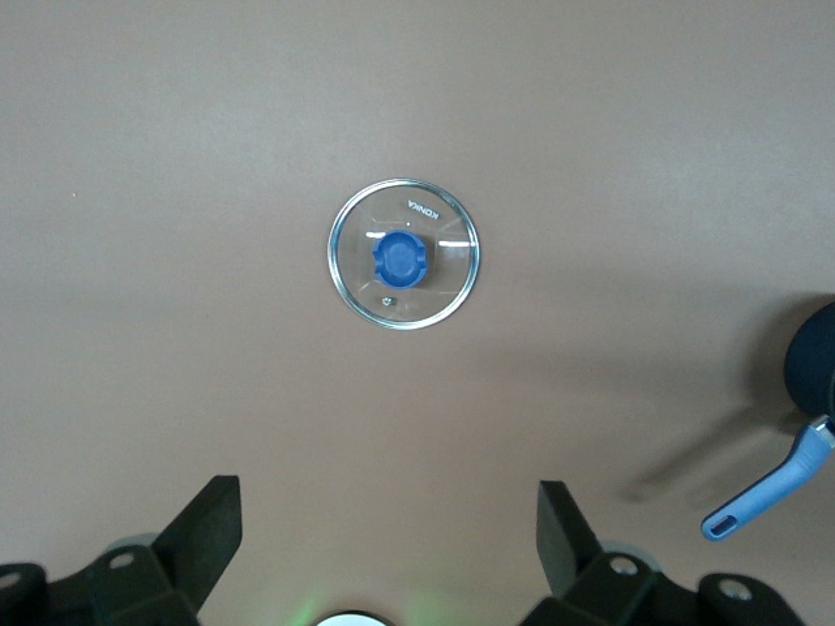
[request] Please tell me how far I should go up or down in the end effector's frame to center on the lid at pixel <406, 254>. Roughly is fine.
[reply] In the gripper's frame, the vertical correction needed to align with the lid at pixel <406, 254> is 96 mm up.
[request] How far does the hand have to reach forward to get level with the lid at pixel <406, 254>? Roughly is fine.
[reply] The along-axis distance from the fingertips to the lid at pixel <406, 254> works out to 371 mm.
